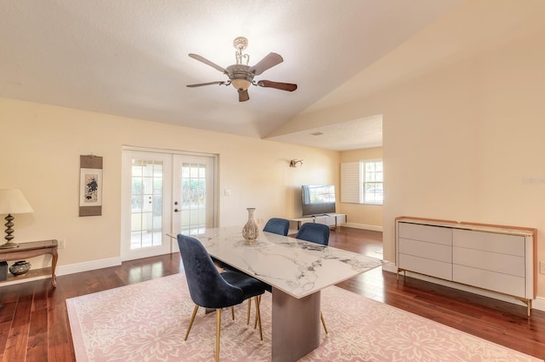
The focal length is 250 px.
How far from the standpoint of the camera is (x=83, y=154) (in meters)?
3.75

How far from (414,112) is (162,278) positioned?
13.8ft

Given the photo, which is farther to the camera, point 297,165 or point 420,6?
point 297,165

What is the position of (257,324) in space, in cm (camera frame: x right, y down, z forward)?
(-14, 132, 231)

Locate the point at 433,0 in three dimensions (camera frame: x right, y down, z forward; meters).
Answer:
(1.60, -1.80, 2.49)

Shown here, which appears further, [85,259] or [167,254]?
[167,254]

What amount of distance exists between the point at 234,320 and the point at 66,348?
1.33m

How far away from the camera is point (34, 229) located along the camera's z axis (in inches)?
134

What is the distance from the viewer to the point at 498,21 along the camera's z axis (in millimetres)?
2581

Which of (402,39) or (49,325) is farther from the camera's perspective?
(402,39)

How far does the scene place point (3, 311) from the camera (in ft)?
8.39

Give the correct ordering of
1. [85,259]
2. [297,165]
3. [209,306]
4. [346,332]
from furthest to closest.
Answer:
[297,165]
[85,259]
[346,332]
[209,306]

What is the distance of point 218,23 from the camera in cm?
249

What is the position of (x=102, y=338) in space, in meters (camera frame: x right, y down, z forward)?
(-1.43, 1.33, 2.11)

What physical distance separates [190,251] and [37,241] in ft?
9.88

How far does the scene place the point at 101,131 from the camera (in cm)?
390

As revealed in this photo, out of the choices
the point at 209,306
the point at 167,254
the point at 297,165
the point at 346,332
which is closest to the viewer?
the point at 209,306

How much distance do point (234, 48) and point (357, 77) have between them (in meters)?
1.91

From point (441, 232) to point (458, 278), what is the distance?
1.73 feet

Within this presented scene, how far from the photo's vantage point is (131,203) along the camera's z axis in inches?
170

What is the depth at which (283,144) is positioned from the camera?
6.37 m

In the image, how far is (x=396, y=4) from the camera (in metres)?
2.52

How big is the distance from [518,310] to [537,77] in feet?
7.97
